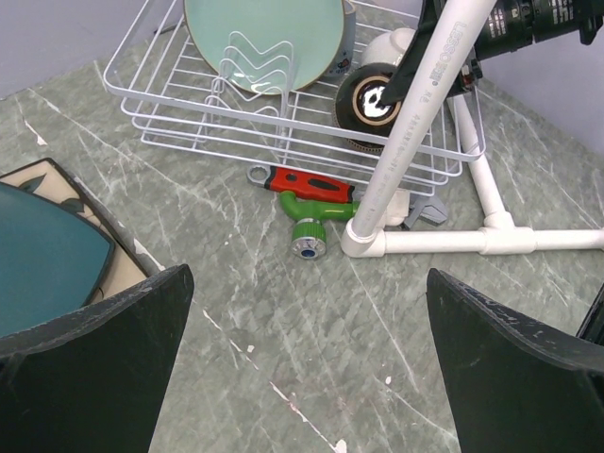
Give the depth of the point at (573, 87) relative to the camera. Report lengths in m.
0.611 m.
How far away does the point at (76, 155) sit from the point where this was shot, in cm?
50.0 cm.
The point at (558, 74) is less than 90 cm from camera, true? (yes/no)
Yes.
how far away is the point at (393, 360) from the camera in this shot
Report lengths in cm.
41.7 cm.
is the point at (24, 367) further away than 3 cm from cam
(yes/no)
Yes.
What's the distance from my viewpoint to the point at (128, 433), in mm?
105 mm.
